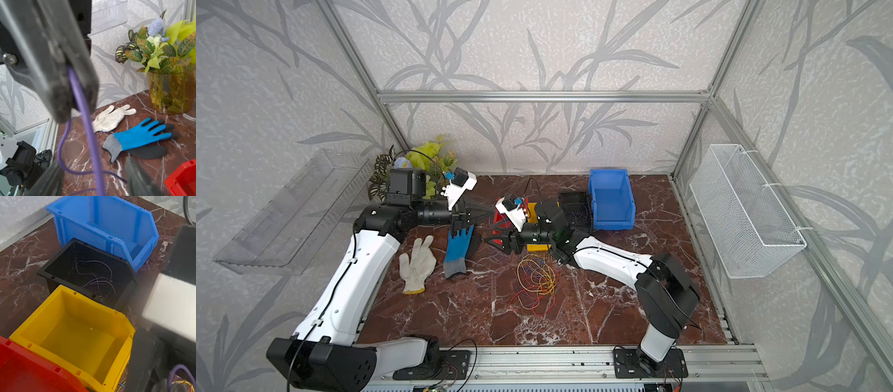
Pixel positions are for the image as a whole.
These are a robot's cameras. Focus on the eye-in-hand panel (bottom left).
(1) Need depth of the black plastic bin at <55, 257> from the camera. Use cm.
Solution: 51.2 centimetres
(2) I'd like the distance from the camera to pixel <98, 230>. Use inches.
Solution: 20.1 inches
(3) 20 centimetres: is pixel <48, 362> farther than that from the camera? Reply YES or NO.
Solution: YES
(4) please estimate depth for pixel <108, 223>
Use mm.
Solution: 659 millimetres
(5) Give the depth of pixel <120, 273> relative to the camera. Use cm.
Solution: 53.3 centimetres
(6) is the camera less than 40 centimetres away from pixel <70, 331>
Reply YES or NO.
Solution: NO
